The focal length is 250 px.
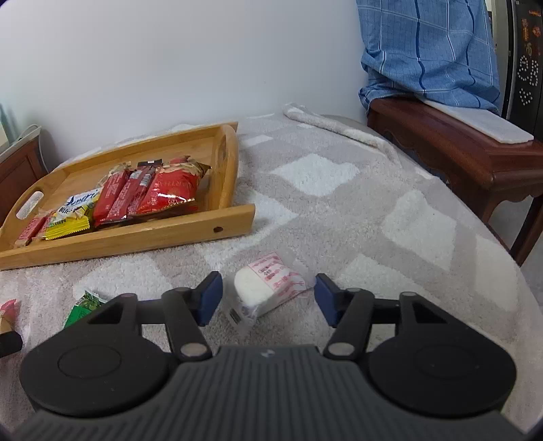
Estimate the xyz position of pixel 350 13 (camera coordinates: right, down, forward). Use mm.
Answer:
(200, -502, 448)

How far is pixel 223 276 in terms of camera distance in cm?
18.1

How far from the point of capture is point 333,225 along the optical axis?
0.713ft

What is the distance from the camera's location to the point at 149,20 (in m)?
0.420

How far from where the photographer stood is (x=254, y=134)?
1.386 feet

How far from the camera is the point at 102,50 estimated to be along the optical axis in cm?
43.9

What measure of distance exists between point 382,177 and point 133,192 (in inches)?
11.08

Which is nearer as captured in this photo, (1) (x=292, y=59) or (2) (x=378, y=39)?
(2) (x=378, y=39)

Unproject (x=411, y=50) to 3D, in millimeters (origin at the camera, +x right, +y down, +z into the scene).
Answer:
(341, -398, 436)

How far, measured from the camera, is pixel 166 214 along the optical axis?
207 mm

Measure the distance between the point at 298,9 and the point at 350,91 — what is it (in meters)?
0.259

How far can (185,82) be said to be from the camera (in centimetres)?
54.3

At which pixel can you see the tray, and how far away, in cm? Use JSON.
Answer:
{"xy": [135, 237], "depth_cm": 19.1}

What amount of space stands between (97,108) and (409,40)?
827 mm

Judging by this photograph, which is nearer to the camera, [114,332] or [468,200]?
[114,332]

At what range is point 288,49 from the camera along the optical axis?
516mm

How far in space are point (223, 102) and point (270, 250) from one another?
516 millimetres

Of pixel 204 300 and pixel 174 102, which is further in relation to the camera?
pixel 174 102
